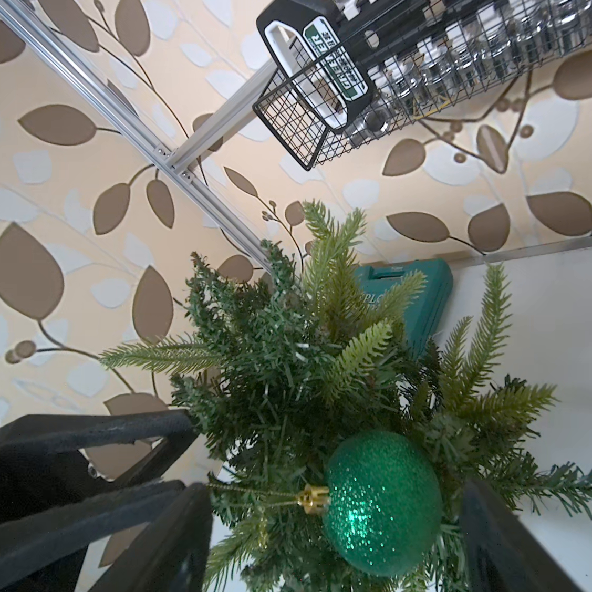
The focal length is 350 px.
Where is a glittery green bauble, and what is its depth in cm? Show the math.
Location: (384, 515)
Edges: (330, 500), (441, 506)
Apparent size = √((441 - 330)² + (506 - 500)²) = 111 px
True size ≈ 4.8 cm
Distance from the camera = focal length · true size / apparent size = 350 · 4.8 / 111 = 15.1 cm
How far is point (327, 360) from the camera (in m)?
0.178
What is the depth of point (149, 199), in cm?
73.8
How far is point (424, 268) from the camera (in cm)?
62.5
